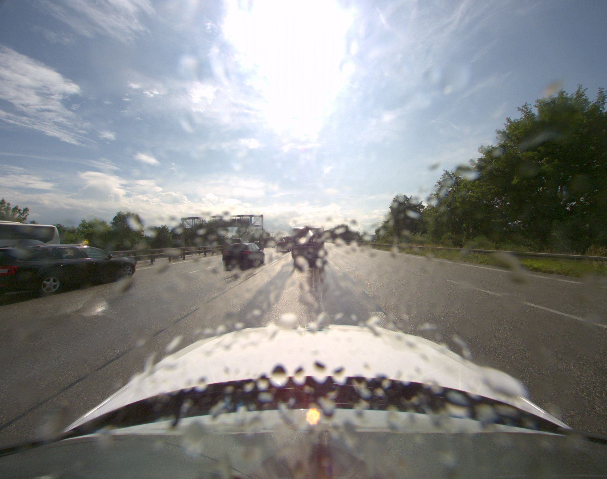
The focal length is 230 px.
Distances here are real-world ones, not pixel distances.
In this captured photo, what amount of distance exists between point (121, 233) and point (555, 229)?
60769mm

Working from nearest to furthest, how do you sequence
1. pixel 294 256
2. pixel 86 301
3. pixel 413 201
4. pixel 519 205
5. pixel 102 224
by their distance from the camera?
pixel 86 301
pixel 294 256
pixel 519 205
pixel 413 201
pixel 102 224

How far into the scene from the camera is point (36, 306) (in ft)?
18.6

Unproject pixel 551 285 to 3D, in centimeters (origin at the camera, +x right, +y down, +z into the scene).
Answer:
(771, 141, 695)

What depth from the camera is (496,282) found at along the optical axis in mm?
7623

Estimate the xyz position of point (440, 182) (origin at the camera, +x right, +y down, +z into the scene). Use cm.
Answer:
(1560, -639, 2564)

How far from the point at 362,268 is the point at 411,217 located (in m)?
28.2

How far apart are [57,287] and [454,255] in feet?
68.0

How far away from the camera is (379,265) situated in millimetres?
12973

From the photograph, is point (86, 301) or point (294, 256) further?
point (294, 256)

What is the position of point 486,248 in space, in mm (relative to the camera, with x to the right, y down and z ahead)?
(13407, 628, 16435)

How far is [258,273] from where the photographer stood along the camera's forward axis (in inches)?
417

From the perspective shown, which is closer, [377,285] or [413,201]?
[377,285]

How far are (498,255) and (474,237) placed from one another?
27.9 feet

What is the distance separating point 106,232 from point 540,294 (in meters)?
57.0

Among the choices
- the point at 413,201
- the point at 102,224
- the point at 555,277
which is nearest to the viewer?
the point at 555,277

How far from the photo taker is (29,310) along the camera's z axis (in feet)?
17.6

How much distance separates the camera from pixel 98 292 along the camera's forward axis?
23.2ft

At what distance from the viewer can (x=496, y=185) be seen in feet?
52.0

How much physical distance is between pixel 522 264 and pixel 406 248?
50.2ft

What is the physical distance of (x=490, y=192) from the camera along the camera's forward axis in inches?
633

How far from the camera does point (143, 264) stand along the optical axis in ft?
54.1

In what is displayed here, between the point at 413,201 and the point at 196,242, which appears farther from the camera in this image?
the point at 196,242
